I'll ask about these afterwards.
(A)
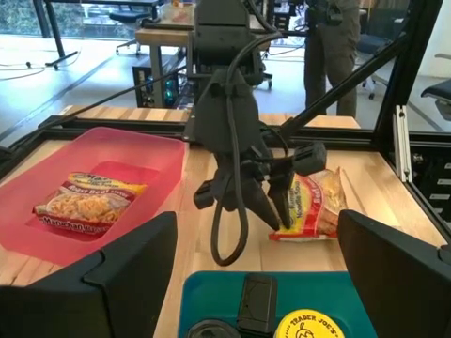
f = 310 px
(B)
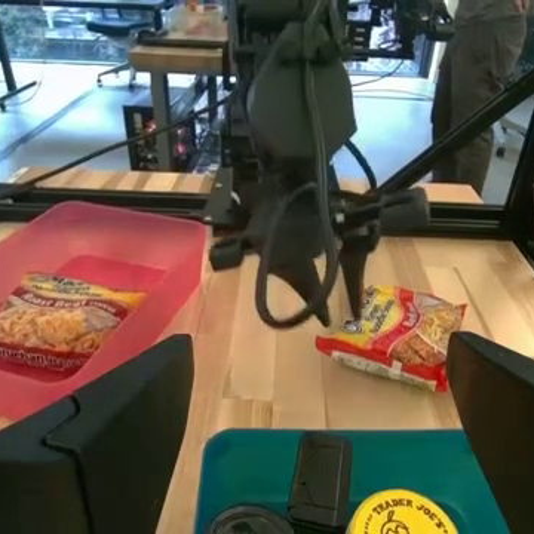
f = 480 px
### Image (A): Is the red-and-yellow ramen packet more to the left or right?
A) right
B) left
B

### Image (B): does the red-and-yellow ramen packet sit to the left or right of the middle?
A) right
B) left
A

